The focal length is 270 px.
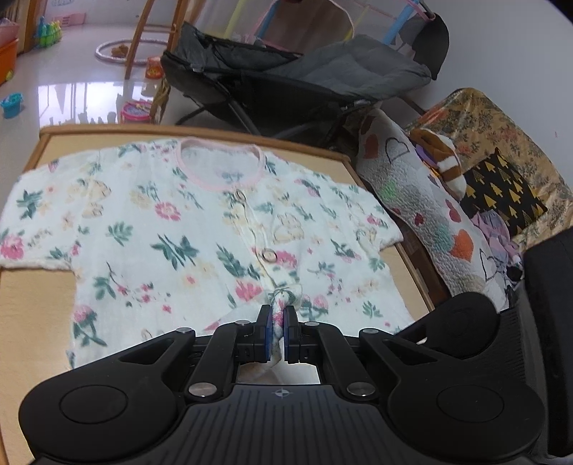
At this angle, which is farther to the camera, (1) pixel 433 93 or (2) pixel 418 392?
(1) pixel 433 93

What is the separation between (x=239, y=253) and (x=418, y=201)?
838 mm

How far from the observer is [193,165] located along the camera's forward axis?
285 mm

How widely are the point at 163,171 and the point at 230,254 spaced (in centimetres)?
12.1

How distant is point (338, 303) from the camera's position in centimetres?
25.6

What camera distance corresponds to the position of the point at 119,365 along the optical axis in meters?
0.06

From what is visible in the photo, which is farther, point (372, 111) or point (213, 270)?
point (372, 111)

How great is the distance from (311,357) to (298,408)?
49mm

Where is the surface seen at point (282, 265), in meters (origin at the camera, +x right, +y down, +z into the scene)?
(0.000, 0.015, 0.251)

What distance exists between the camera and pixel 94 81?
1095 millimetres

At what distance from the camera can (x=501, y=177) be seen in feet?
2.88

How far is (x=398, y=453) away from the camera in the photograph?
1.48 inches

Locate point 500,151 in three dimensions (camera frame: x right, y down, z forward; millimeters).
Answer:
(1051, -475, 916)

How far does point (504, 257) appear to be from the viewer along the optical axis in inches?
30.42

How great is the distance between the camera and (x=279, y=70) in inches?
36.01

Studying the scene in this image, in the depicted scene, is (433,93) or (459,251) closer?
(459,251)

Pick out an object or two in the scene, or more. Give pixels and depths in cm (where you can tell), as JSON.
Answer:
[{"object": "collar", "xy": [220, 166], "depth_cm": 30.6}, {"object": "blue bucket", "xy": [11, 104]}, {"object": "wooden table", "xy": [32, 293]}, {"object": "dark folding stroller seat", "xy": [304, 79]}]

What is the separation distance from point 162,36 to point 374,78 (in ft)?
7.67
